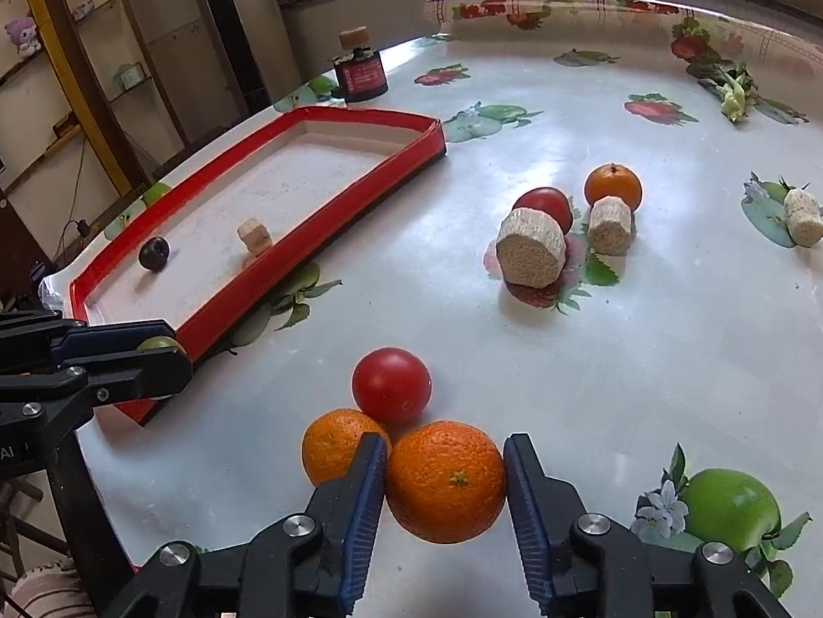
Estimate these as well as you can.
Query: Would the beige chunk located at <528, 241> need a longer hook than the orange located at <444, 475> to pull it in to the camera?
Result: yes
Query: Which of the red tomato located at <390, 384> or the beige chunk would a right-to-left scan of the image pass over first?
Result: the beige chunk
Query: If you moved straight from the lens to each object at the same pace, which trip, to the beige chunk or the orange located at <444, 475>, would be slower?
Result: the beige chunk
Query: Suppose the camera were aimed squarely at the red tomato located at <390, 384>. Which way, right or left, should it pan to center the beige chunk?
Result: right
